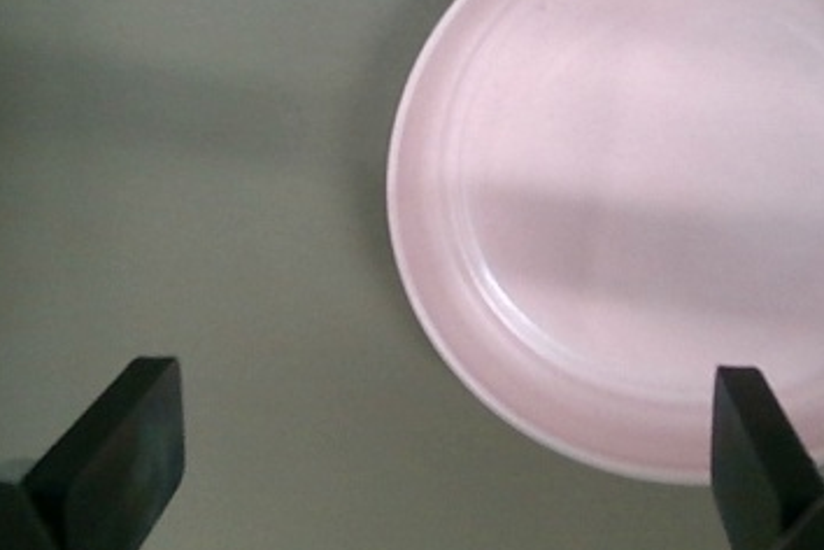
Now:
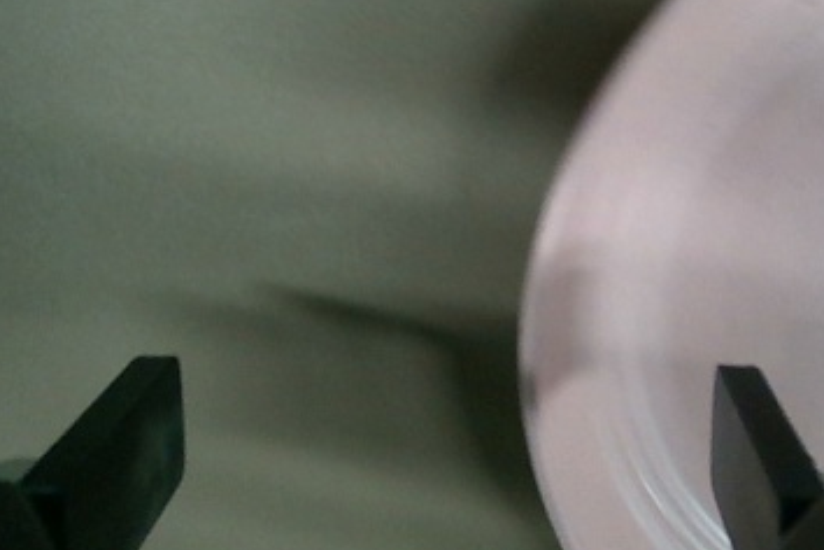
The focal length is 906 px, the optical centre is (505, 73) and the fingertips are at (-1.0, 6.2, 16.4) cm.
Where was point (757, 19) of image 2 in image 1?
[508, 22]
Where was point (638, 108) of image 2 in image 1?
[438, 87]
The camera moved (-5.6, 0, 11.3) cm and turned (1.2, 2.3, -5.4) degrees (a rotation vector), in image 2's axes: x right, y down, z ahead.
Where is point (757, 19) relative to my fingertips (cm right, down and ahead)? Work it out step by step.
In image 1: (508, 22)
Lens distortion: small
Without the rotation = (508, 22) rotated by (-1.2, -2.3, 5.4) degrees = (476, 40)
Disparity in x = 476 - 757 = -281 px
Pixels from centre = 476 - 505 = -29 px
Depth = (focal length * move right - pixels from centre * move ahead) / disparity = (906 * (-5.6) - (-29) * 11.3) / (-281) = (-5073.6 - (-327.7)) / (-281) = -4745.9 / (-281) = 16.9 cm
Right of the camera = (x - centre x) * depth / focal length = (757 - 505) * 16.9 / 906 = 4.7 cm
Down from the camera = (y - centre y) * depth / focal length = (19 - 73) * 16.9 / 906 = -1.0 cm
From the fingertips = (right, down, depth) - fingertips = (4.7, -1.0, 16.9) - (-1.0, 6.2, 16.4) = (5.7, -7.2, 0.5) cm
Is that point where the fingertips would close? no
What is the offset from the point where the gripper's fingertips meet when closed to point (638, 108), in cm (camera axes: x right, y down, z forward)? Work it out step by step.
In image 1: (438, 87)
Lens distortion: small
Without the rotation = (438, 87) rotated by (-1.2, -2.3, 5.4) degrees = (399, 98)
Disparity in x = 399 - 638 = -239 px
Pixels from centre = 399 - 505 = -106 px
Depth = (focal length * move right - pixels from centre * move ahead) / disparity = (906 * (-5.6) - (-106) * 11.3) / (-239) = (-5073.6 - (-1197.8)) / (-239) = -3875.8 / (-239) = 16.2 cm
Right of the camera = (x - centre x) * depth / focal length = (638 - 505) * 16.2 / 906 = 2.4 cm
Down from the camera = (y - centre y) * depth / focal length = (108 - 73) * 16.2 / 906 = 0.6 cm
From the fingertips = (right, down, depth) - fingertips = (2.4, 0.6, 16.2) - (-1.0, 6.2, 16.4) = (3.4, -5.6, -0.2) cm
Is that point where the fingertips would close? no
